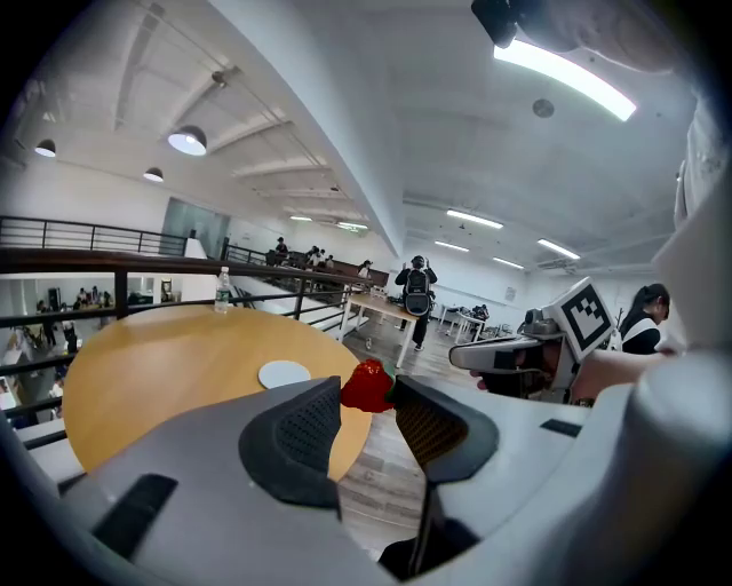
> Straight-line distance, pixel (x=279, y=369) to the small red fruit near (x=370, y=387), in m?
0.519 m
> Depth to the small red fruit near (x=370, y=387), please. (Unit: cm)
9.5 cm
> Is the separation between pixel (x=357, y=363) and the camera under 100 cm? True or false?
true
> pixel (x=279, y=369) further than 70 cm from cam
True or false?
false
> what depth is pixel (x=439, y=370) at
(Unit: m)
2.485 m
